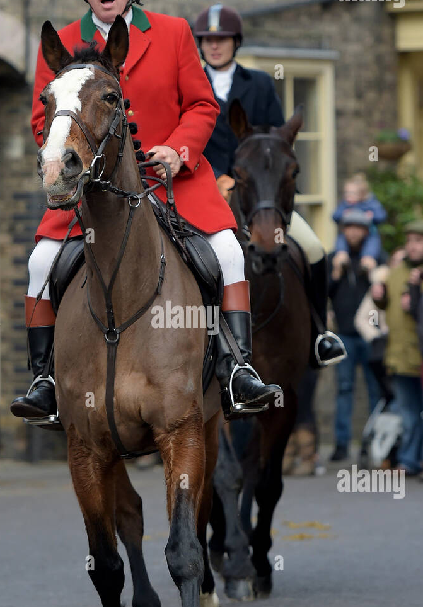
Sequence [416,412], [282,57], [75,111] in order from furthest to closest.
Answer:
[282,57]
[416,412]
[75,111]

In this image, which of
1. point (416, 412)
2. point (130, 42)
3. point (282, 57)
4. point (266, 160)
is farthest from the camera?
point (282, 57)

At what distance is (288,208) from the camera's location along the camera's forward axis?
27.5ft

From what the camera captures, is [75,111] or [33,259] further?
[33,259]

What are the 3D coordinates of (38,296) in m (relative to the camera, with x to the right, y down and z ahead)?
(-0.76, -0.03, 6.45)

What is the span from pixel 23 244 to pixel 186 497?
31.0 feet

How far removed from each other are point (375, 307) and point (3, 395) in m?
3.87

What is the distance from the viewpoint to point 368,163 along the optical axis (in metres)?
17.8

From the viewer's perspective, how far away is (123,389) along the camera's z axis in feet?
18.8

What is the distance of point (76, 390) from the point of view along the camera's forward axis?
5.83 metres

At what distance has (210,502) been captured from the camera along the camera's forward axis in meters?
7.07

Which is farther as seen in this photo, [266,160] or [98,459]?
[266,160]

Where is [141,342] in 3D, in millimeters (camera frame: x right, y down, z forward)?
(-273, 154, 5779)

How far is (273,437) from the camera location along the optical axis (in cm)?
857

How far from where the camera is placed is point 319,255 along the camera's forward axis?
9.29m

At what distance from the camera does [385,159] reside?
17660 mm

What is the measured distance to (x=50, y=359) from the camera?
6.47 meters

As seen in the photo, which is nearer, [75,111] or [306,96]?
[75,111]

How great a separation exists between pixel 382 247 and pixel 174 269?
10862mm

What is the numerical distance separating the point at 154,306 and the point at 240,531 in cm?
291

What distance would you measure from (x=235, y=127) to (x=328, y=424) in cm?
923

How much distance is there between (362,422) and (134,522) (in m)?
11.1

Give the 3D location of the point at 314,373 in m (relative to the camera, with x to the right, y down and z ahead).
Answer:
(1.00, 0.68, 14.41)
